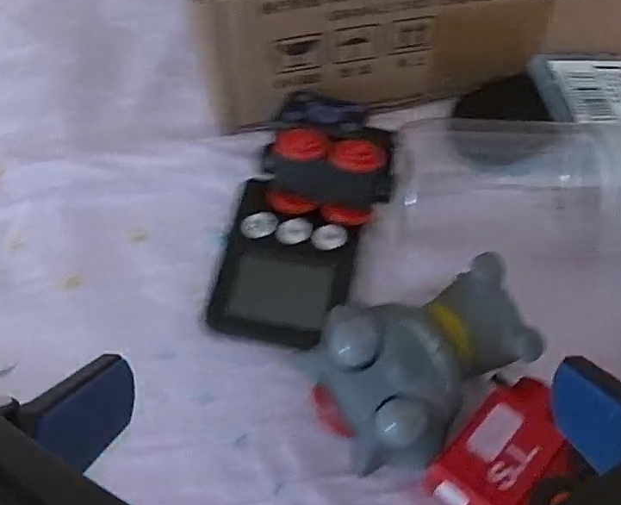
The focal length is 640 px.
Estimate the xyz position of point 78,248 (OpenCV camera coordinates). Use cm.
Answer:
(-9.5, -0.1, 25.1)

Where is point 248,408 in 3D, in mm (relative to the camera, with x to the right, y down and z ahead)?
(-22, 55, 220)

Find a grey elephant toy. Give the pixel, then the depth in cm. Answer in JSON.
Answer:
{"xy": [421, 364], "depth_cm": 18.7}

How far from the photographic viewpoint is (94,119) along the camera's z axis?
0.286 m

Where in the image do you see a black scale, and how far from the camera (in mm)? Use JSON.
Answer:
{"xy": [283, 277], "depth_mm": 239}

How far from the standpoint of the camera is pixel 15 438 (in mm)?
84

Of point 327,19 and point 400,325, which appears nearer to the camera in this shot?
point 400,325

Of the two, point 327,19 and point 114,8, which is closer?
point 327,19

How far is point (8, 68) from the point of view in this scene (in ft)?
1.005

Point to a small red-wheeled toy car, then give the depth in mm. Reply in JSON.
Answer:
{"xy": [331, 165], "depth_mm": 230}

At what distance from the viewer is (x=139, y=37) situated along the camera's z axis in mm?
316

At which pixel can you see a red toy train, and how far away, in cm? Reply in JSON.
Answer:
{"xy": [503, 454], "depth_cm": 18.3}

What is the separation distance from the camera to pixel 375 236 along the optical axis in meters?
0.255

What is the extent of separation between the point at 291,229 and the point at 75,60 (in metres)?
0.158

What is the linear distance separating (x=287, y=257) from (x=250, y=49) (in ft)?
0.270

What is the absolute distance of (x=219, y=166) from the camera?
27.2 cm

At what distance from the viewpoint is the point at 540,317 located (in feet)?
0.769

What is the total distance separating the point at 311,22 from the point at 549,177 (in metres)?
0.108

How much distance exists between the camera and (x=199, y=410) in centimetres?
22.0

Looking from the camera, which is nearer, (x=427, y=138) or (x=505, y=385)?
(x=505, y=385)

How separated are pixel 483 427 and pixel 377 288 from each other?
74 mm
